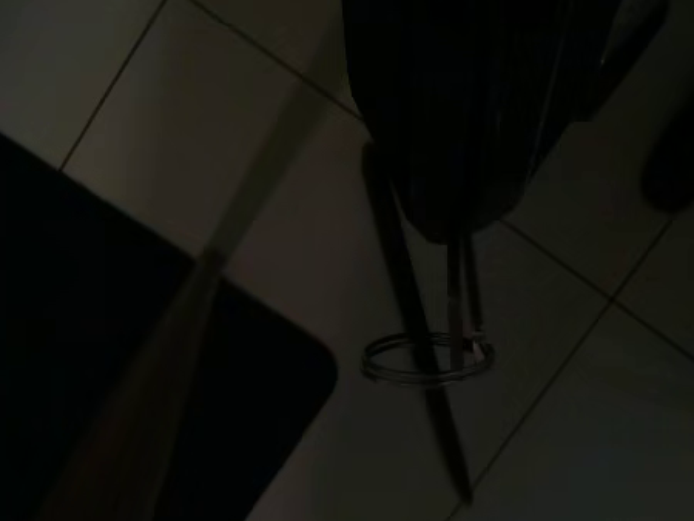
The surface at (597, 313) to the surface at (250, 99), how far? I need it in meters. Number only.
0.399

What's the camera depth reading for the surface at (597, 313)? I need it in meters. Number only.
0.602

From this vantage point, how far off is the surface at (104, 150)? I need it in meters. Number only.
0.645

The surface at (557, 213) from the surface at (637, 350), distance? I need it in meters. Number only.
0.165

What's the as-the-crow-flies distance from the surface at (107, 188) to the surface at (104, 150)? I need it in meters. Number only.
0.038

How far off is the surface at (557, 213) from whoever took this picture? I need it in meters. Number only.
0.585

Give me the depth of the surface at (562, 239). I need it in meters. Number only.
0.591

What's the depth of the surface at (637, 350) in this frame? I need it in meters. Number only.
0.604

